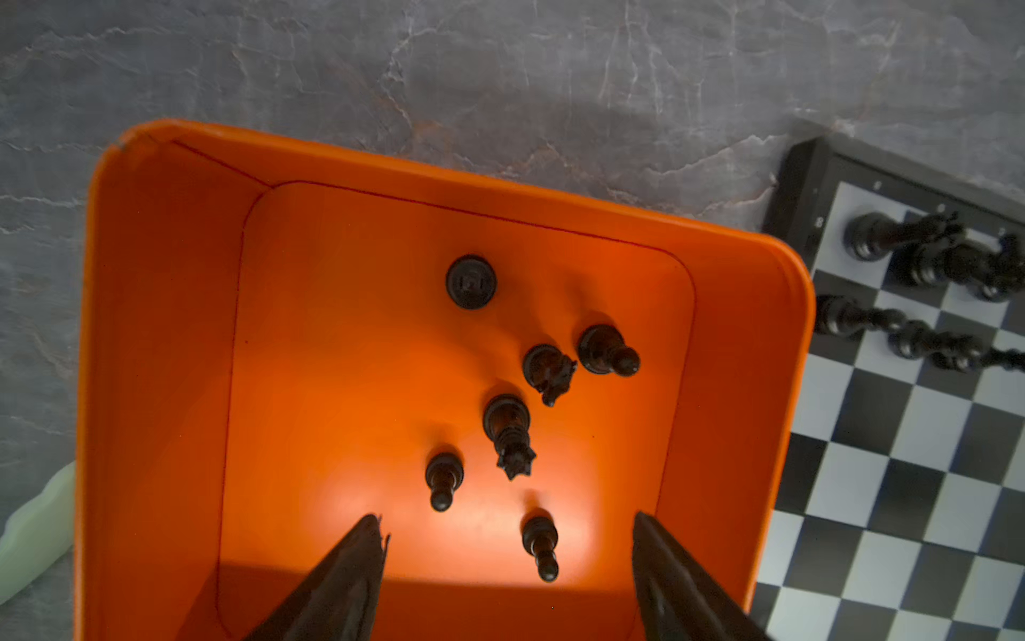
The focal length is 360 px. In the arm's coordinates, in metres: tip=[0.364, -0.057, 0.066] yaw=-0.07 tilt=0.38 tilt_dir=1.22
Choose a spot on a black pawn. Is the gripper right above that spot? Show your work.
Black pawn: pixel (541, 546)
Spot straight below the gripper: (491, 439)
Offset right in the picture: about 0.020 m
Offset up in the picture: about -0.040 m
Picture right, in the arm's axes = (cos(yaw), sin(yaw)) = (cos(-0.07), sin(-0.07)) = (0.998, -0.070)
Picture up, in the arm's axes = (-sin(yaw), cos(yaw)) = (0.070, 0.998)
Move = offset right * picture right + offset up * picture up = 0.020 * (0.998, -0.070) + (-0.040) * (0.070, 0.998) = (0.017, -0.041) m
Target = tip + move = (0.364, -0.057) + (0.017, -0.041) = (0.381, -0.098) m
Distance to move = sqrt(0.017^2 + (-0.041)^2) = 0.044 m
Lined up (within 0.02 m)? 0.044 >= 0.02, so no
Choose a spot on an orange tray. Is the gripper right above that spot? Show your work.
Orange tray: pixel (166, 333)
Spot straight below the gripper: (491, 439)
Offset right in the picture: about -0.097 m
Offset up in the picture: about 0.048 m
Picture right, in the arm's axes = (cos(yaw), sin(yaw)) = (cos(-0.07), sin(-0.07)) = (0.998, -0.070)
Picture up, in the arm's axes = (-sin(yaw), cos(yaw)) = (0.070, 0.998)
Move = offset right * picture right + offset up * picture up = -0.097 * (0.998, -0.070) + 0.048 * (0.070, 0.998) = (-0.093, 0.055) m
Target = tip + move = (0.364, -0.057) + (-0.093, 0.055) = (0.271, -0.002) m
Distance to move = sqrt((-0.093)^2 + 0.055^2) = 0.108 m
Lined up (within 0.02 m)? 0.108 >= 0.02, so no
